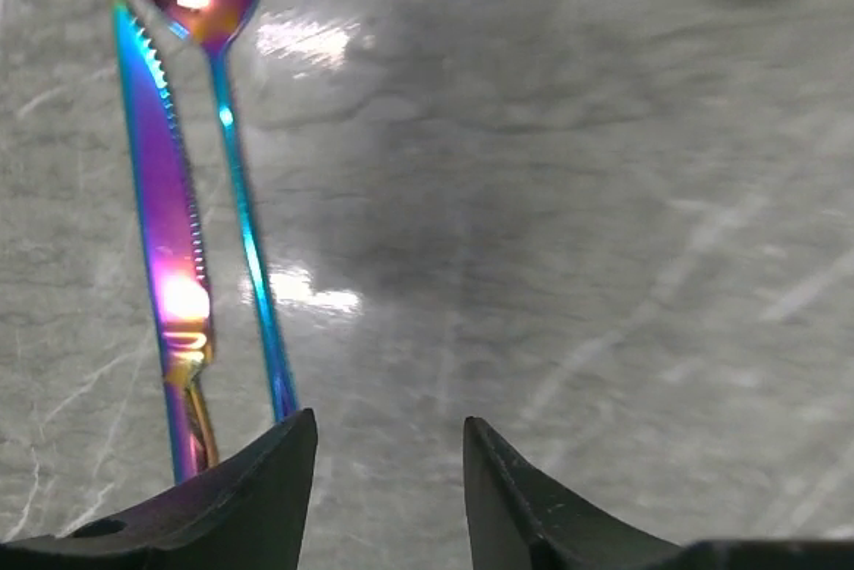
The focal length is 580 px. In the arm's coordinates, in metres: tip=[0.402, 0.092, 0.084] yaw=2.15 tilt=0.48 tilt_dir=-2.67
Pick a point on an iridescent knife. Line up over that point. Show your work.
Iridescent knife: at (167, 208)
Going straight down, the gripper lands at: (387, 328)
Gap right in the picture ≈ -0.073 m
Gap up in the picture ≈ 0.045 m
Picture right, in the arm's axes = (cos(yaw), sin(yaw)) = (cos(2.15), sin(2.15)) = (-0.547, 0.837)
Picture up, in the arm's axes = (-sin(yaw), cos(yaw)) = (-0.837, -0.547)
Move = gap right × picture right + gap up × picture up = -0.073 × (-0.547, 0.837) + 0.045 × (-0.837, -0.547) = (0.002, -0.086) m
Target = tip + move = (0.402, 0.092) + (0.002, -0.086) = (0.404, 0.006) m
Distance to move = √(0.002² + (-0.086)²) = 0.086 m
Already lined up (within 0.02 m)? 0.086 ≥ 0.02, so no
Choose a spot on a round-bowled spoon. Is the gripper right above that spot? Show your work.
Round-bowled spoon: at (213, 22)
Going straight down, the gripper lands at: (387, 328)
Gap right in the picture ≈ -0.050 m
Gap up in the picture ≈ 0.099 m
Picture right, in the arm's axes = (cos(yaw), sin(yaw)) = (cos(2.15), sin(2.15)) = (-0.547, 0.837)
Picture up, in the arm's axes = (-sin(yaw), cos(yaw)) = (-0.837, -0.547)
Move = gap right × picture right + gap up × picture up = -0.050 × (-0.547, 0.837) + 0.099 × (-0.837, -0.547) = (-0.056, -0.096) m
Target = tip + move = (0.402, 0.092) + (-0.056, -0.096) = (0.346, -0.004) m
Distance to move = √((-0.056)² + (-0.096)²) = 0.111 m
Lined up (within 0.02 m)? 0.111 ≥ 0.02, so no
